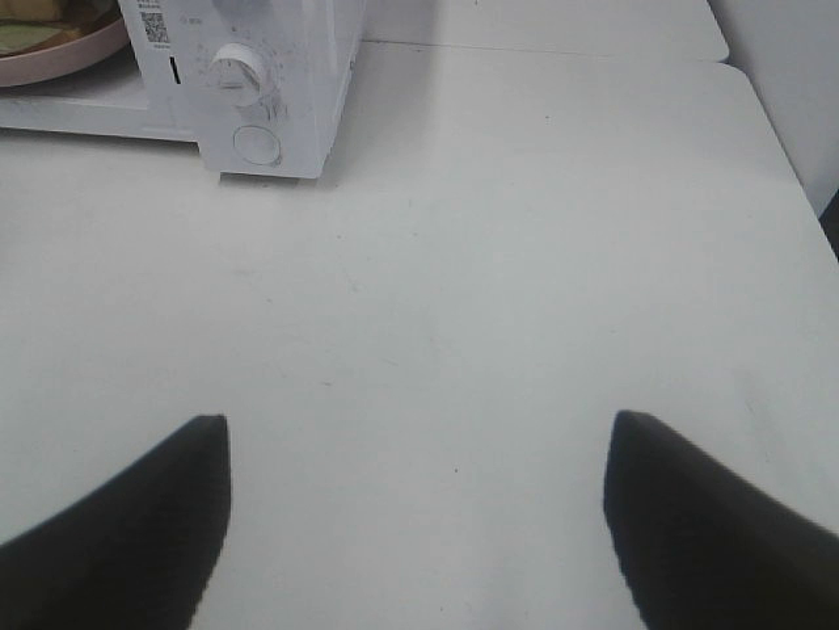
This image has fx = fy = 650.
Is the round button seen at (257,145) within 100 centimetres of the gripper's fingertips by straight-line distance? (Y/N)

Y.

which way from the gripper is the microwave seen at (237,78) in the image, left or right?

left

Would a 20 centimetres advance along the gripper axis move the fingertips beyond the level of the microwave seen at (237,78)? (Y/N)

N.

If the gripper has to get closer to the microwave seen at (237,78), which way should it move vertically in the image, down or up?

up

